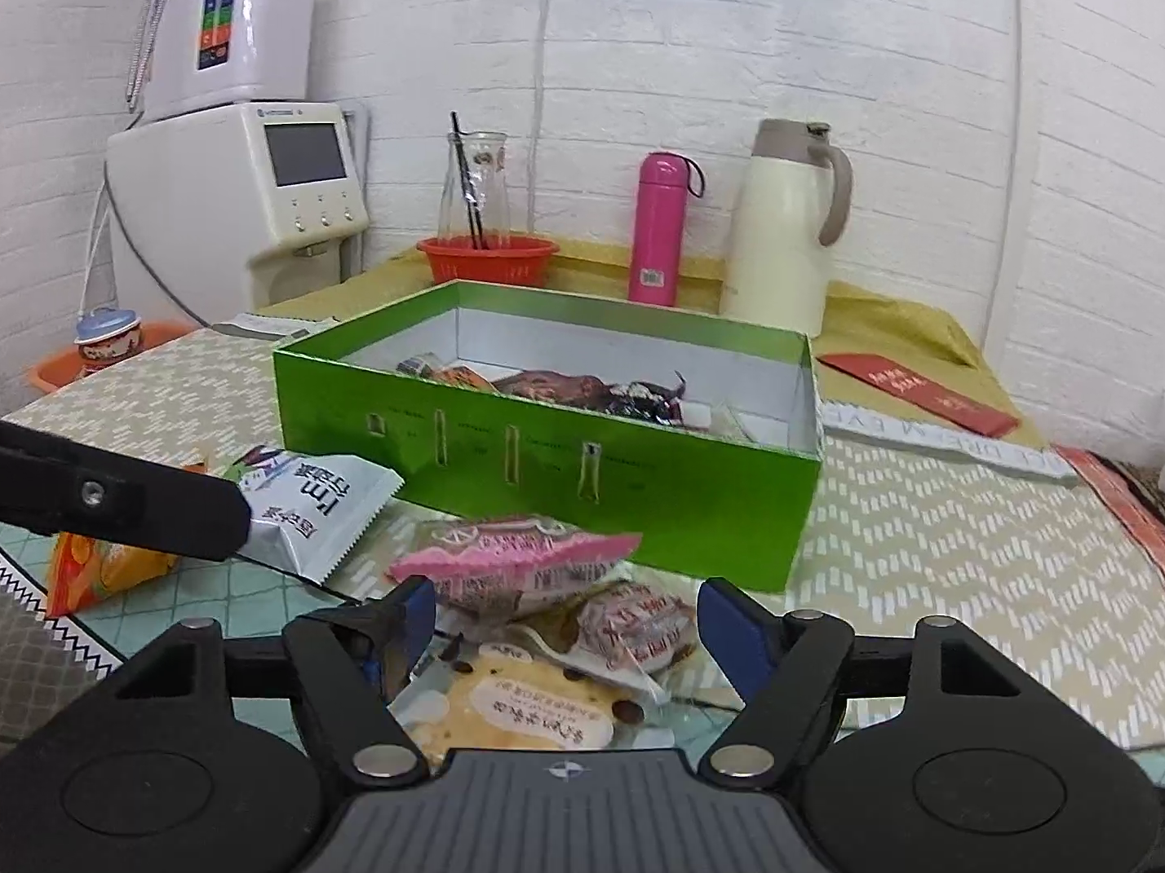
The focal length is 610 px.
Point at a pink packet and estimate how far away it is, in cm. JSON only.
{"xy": [517, 566], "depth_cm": 18.8}
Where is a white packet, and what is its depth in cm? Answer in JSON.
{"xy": [313, 507], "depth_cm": 25.1}
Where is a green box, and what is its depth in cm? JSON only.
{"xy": [712, 507], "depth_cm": 24.7}
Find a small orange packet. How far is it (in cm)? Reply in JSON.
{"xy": [86, 569], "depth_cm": 21.1}
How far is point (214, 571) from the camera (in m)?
0.239
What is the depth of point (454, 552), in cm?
19.3
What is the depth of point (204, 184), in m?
0.714
